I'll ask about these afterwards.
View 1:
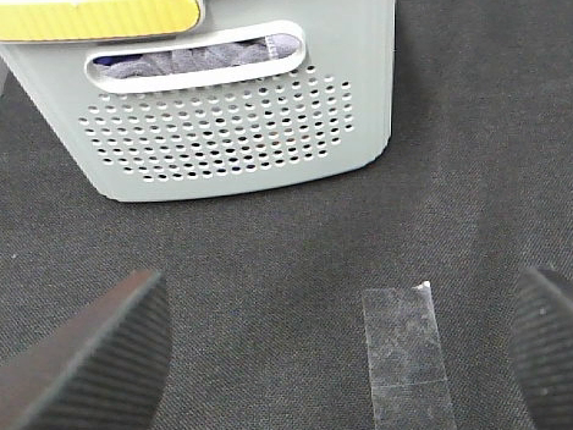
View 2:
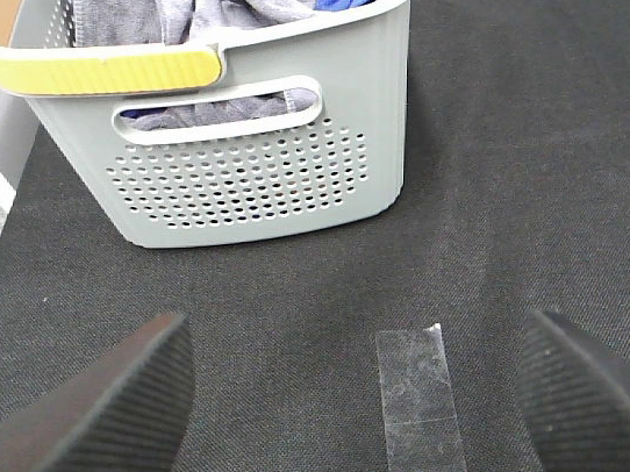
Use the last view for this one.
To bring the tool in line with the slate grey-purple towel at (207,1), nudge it left.
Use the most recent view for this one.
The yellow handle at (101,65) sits 24.4 cm from the gripper's fingertips.
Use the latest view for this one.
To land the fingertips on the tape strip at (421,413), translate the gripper 4.3 cm right, 17.2 cm down and 18.0 cm forward.
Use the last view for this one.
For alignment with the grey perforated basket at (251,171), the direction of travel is left.
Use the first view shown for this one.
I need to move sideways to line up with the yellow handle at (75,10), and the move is 12.7 cm left.
